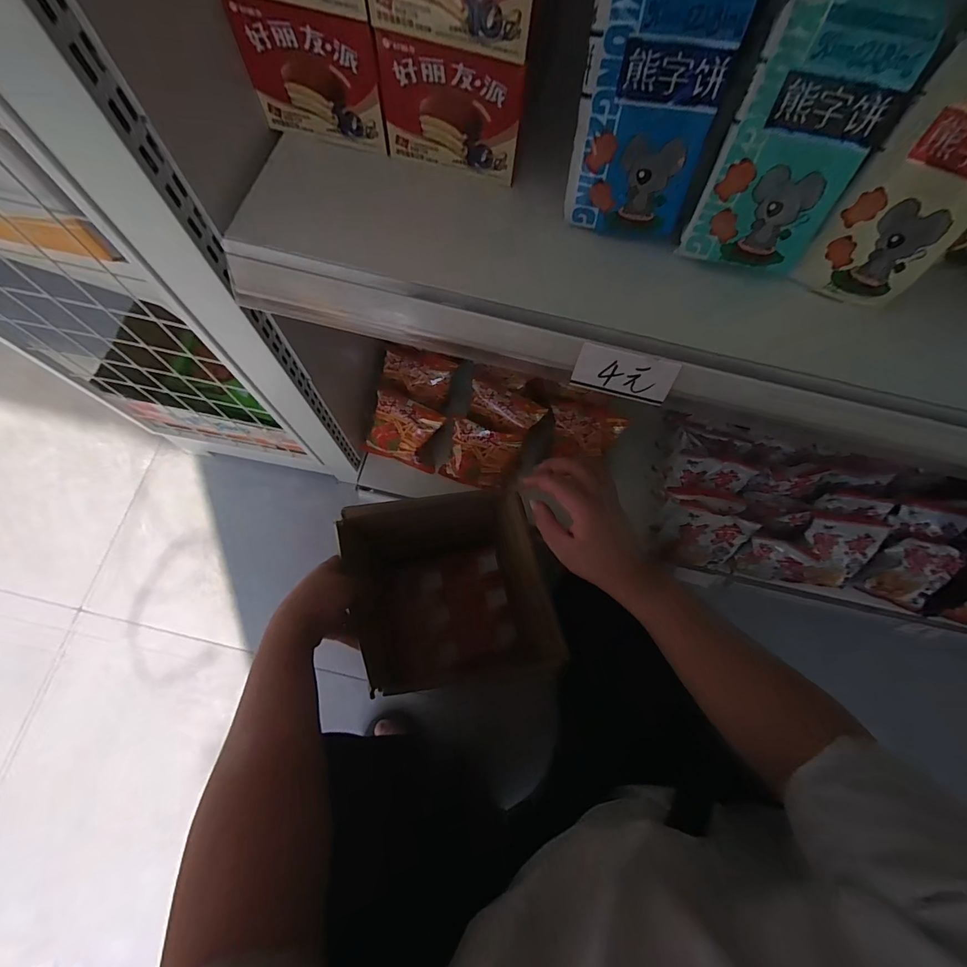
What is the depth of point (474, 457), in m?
0.743
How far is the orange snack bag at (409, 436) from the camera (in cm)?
77.5
